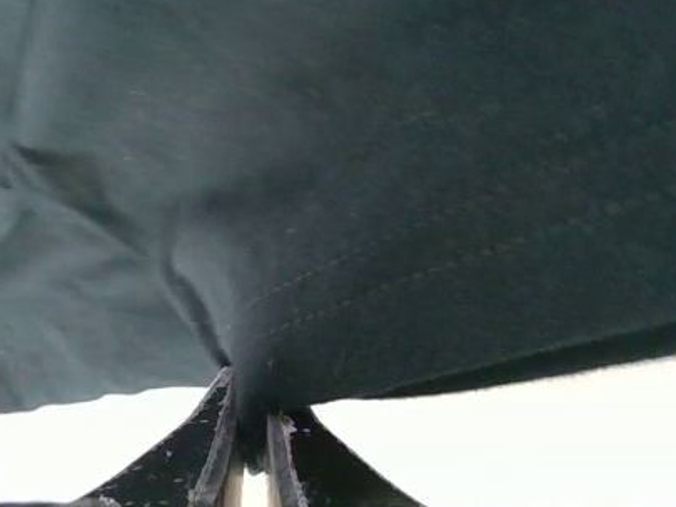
Using depth, how far is the spot at column 179, row 247 from the spot at column 166, row 262?
=> Straight line: 1.1 cm.
I'd like the distance from the camera to the spot at column 29, row 49.
=> 18.5 cm, roughly.
Can the camera see the black t-shirt right now?
=> Yes.
